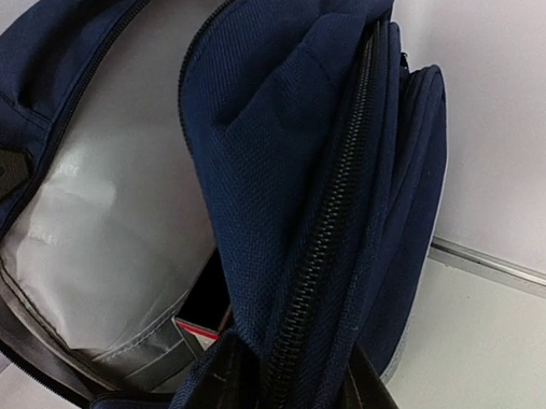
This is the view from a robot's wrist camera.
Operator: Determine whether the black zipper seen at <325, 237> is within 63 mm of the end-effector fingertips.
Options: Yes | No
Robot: Yes
